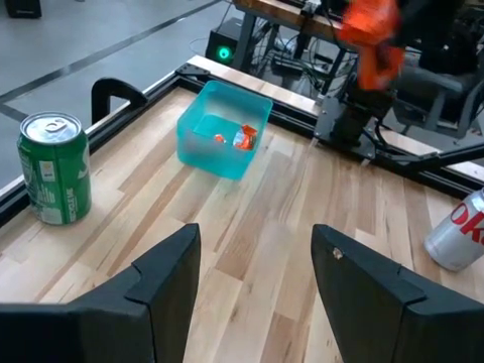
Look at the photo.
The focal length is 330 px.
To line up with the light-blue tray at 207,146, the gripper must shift left.
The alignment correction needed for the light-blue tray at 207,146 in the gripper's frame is 1.8 in to the left and 2.3 in down.
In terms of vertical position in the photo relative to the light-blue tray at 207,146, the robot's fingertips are further down.
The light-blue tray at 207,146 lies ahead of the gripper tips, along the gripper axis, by 14.9 in.
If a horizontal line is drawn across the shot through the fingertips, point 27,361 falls below it.
